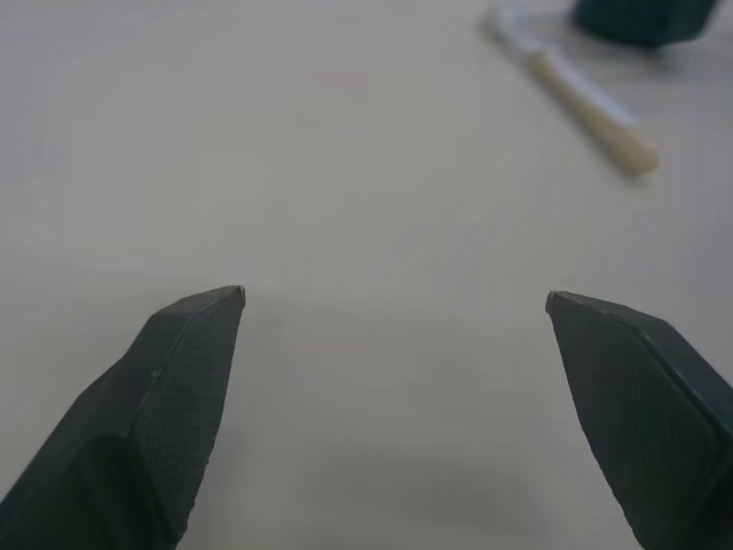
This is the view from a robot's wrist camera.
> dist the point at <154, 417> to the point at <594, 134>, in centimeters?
I get 21.3 centimeters.
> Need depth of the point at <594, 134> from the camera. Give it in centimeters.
About 20.5 centimeters.
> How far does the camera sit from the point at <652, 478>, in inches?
About 2.6 inches.
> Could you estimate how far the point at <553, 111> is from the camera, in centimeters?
Around 21.3 centimeters.
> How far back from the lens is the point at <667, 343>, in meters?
Maybe 0.069 meters.
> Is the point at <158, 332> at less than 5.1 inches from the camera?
yep
